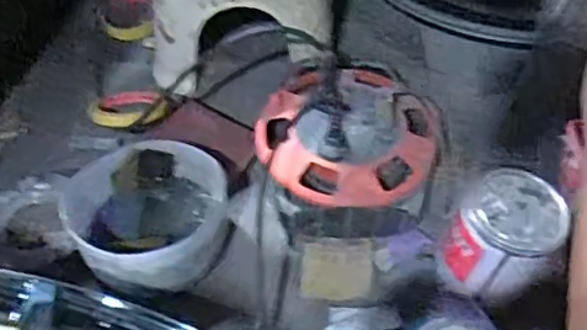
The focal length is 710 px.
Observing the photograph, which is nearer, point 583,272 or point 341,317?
point 583,272

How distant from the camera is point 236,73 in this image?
0.91 meters

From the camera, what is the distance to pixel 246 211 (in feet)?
2.64

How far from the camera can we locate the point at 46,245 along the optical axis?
0.78 m

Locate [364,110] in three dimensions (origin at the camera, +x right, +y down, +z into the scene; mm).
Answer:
(80, -61, 791)

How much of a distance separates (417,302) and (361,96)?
0.779ft

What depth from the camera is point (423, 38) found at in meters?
0.99

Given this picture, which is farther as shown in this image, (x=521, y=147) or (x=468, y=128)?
(x=468, y=128)

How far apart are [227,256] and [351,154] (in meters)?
0.17

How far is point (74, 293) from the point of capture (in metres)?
0.61

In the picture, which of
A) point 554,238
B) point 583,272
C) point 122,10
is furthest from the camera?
point 122,10

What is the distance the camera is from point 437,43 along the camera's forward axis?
0.99 metres

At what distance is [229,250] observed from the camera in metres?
0.78

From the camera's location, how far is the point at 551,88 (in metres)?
0.73

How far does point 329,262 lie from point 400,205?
0.10 metres

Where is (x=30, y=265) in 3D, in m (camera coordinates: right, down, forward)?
(-0.277, 0.105, 0.751)

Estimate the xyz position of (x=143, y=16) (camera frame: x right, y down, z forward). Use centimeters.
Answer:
(-20.0, -19.8, 95.6)

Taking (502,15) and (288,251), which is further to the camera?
(502,15)

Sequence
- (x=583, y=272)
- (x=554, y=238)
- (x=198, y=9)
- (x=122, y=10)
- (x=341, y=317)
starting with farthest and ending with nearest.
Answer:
(x=122, y=10)
(x=198, y=9)
(x=341, y=317)
(x=554, y=238)
(x=583, y=272)

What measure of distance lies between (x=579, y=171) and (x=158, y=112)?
0.48m

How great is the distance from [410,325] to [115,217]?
1.090 ft

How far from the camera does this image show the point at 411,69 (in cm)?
95.4

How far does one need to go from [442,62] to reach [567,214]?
33.8 centimetres
